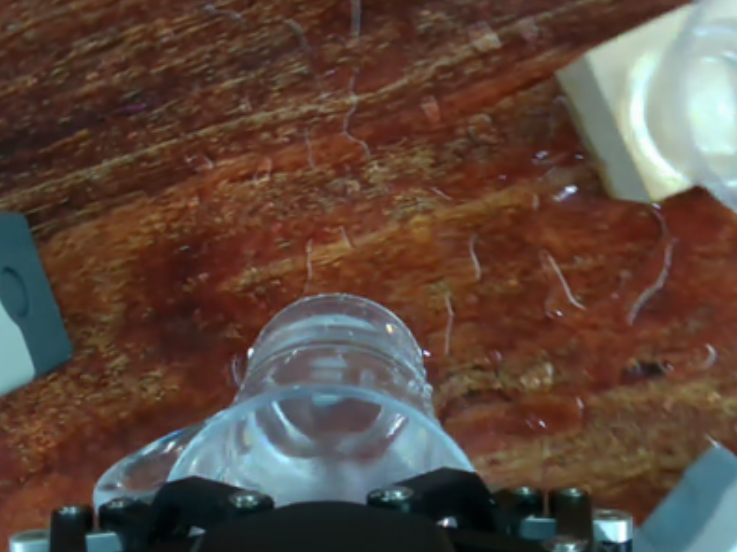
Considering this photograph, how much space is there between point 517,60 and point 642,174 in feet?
0.285

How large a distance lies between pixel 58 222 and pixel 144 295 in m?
0.052

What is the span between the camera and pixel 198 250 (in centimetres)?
38.4

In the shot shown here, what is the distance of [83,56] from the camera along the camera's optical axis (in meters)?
0.377

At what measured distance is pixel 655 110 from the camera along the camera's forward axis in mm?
313

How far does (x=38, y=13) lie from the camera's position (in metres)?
0.376

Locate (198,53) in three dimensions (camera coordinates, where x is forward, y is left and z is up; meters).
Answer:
(0.375, 0.076, 0.100)

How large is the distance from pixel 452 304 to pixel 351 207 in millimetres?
63

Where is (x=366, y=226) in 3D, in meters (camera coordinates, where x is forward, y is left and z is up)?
(0.380, 0.001, 0.022)

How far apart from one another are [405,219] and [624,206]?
95mm

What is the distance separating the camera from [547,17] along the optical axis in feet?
1.210

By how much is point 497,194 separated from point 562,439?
114 millimetres

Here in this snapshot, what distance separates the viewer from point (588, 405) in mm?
384

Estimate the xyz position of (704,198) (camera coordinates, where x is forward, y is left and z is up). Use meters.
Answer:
(0.374, -0.145, 0.034)

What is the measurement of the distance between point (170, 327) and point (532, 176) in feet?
0.584

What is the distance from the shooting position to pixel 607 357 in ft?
1.252

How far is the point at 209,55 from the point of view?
14.77 inches

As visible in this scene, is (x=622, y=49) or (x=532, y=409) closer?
(x=622, y=49)

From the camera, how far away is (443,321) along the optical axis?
1.257ft

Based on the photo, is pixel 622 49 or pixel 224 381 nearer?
pixel 622 49
